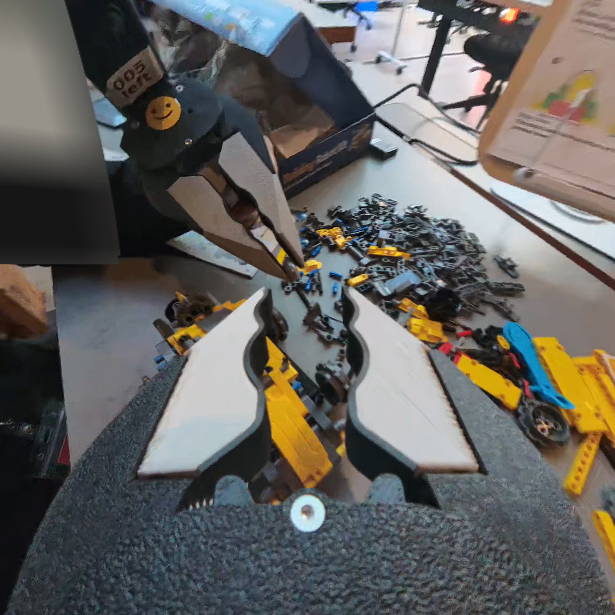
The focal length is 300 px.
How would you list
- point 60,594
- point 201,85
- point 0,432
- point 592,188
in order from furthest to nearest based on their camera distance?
1. point 592,188
2. point 0,432
3. point 201,85
4. point 60,594

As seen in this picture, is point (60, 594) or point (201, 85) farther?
point (201, 85)

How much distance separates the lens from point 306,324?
307 millimetres

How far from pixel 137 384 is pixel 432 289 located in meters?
0.30

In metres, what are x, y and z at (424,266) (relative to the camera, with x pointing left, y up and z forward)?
(-0.141, 0.046, 0.360)

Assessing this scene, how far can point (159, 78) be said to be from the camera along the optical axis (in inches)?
8.35

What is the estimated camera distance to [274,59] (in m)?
0.32

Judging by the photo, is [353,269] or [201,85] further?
[353,269]

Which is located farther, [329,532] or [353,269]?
[353,269]

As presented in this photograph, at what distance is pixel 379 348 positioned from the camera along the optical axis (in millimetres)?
96

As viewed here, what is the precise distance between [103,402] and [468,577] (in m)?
0.28

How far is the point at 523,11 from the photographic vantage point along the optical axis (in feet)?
4.63

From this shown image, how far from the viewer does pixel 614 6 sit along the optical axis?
1.054ft

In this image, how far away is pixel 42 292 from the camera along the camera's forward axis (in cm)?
111.9

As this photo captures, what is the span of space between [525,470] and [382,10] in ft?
21.07

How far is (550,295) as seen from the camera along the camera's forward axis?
13.93 inches

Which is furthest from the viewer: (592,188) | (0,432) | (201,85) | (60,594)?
(592,188)

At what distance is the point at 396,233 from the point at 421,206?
0.260 feet

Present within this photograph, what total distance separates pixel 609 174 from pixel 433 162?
246mm

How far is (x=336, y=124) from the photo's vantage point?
1.480 feet

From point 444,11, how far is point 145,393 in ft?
8.29

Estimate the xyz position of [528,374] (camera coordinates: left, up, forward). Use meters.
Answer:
(-0.212, -0.065, 0.281)

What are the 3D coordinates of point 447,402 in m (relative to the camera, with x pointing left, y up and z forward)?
(-0.037, -0.025, 0.076)
